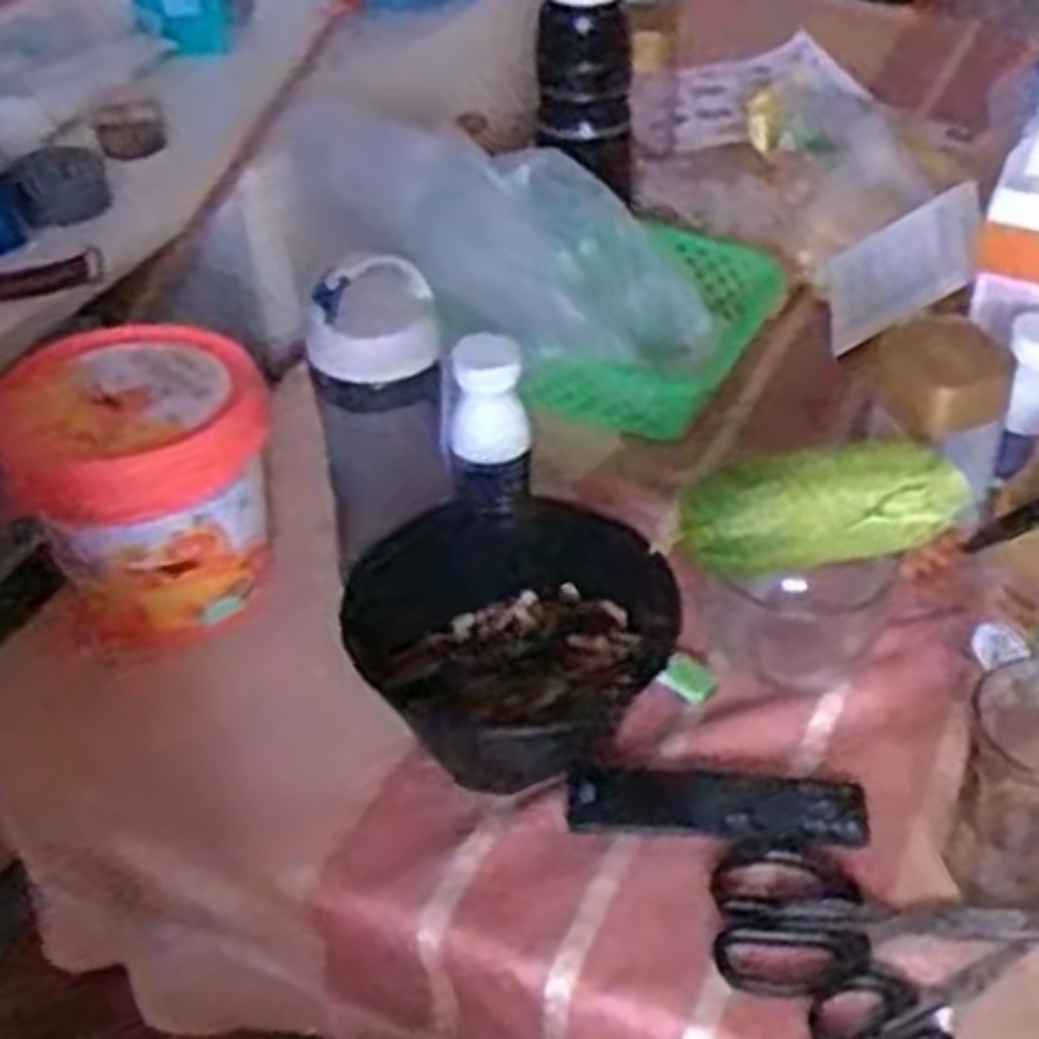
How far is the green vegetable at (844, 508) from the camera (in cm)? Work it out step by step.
Edges: (677, 531), (970, 486)
Real span ~ 15.2 cm
Span in the image = sqrt((970 - 677)**2 + (531 - 486)**2) = 296 px
Focal length ~ 1450 px
Distance = focal length * real span / span in the image = 1450 * 15.2 / 296 = 74.5 cm
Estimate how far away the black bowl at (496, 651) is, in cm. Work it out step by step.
Edges: (411, 729), (636, 529)
Real span ~ 16.0 cm
Span in the image = sqrt((636 - 411)**2 + (729 - 529)**2) = 301 px
Distance = focal length * real span / span in the image = 1450 * 16.0 / 301 = 77.1 cm
